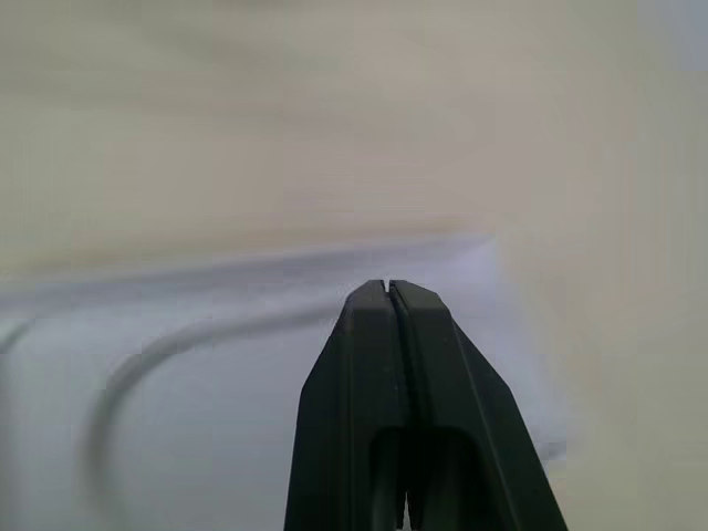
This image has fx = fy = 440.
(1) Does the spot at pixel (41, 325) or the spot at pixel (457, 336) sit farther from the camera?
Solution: the spot at pixel (41, 325)
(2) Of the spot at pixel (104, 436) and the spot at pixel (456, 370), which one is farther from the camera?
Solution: the spot at pixel (104, 436)
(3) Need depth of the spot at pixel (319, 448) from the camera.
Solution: roughly 57 mm
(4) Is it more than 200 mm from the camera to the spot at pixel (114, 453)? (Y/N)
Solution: N
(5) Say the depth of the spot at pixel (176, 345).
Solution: roughly 129 mm
